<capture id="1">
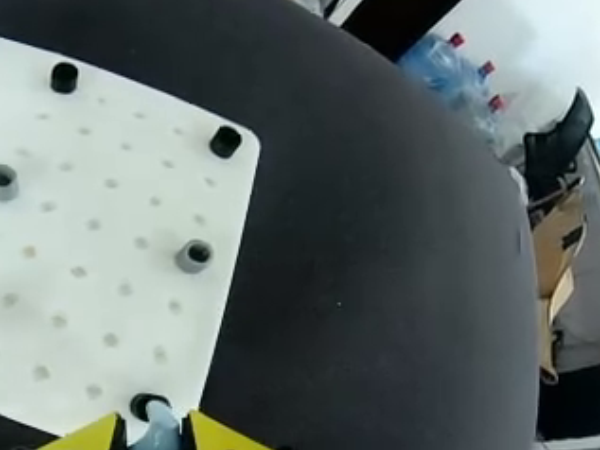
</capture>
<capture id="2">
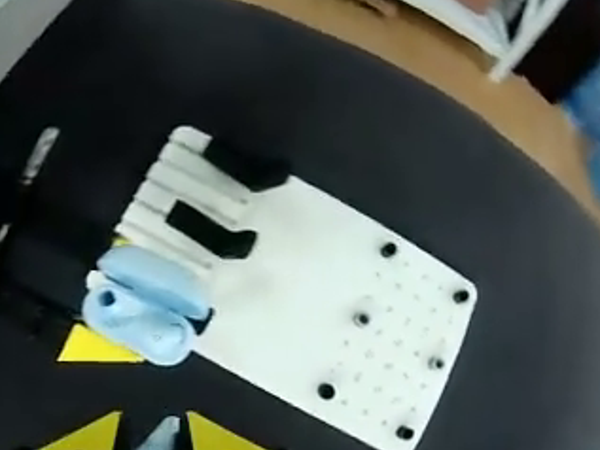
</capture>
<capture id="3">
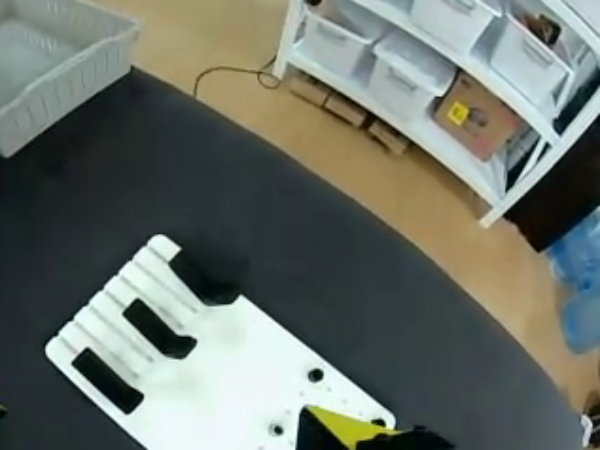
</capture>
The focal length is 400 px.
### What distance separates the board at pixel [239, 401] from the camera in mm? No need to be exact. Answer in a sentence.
It's 310 mm away.

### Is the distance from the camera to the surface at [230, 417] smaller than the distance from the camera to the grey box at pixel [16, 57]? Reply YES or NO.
YES

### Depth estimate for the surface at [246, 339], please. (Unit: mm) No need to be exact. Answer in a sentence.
The camera is 339 mm from the surface at [246, 339].

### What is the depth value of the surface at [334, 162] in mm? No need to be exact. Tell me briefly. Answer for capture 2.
348 mm, roughly.

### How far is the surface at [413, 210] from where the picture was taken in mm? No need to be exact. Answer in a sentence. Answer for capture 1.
The camera is 269 mm from the surface at [413, 210].

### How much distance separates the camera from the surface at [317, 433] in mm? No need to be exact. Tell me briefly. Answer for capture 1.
About 167 mm.

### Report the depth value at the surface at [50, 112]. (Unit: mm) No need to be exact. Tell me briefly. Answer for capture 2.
308 mm from the camera.

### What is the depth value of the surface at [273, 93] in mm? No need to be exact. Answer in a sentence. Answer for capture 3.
That's 1707 mm.

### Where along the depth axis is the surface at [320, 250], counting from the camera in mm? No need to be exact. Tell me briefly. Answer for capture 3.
Roughly 421 mm from the viewpoint.

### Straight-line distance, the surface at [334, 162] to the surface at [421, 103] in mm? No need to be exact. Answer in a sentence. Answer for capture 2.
My estimate is 132 mm.

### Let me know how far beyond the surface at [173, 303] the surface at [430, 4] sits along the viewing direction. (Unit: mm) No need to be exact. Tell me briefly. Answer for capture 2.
1216 mm.

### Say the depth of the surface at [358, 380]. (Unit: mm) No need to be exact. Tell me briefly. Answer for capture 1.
191 mm.

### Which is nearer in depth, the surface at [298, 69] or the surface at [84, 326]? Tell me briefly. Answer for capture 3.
The surface at [84, 326], it seems.

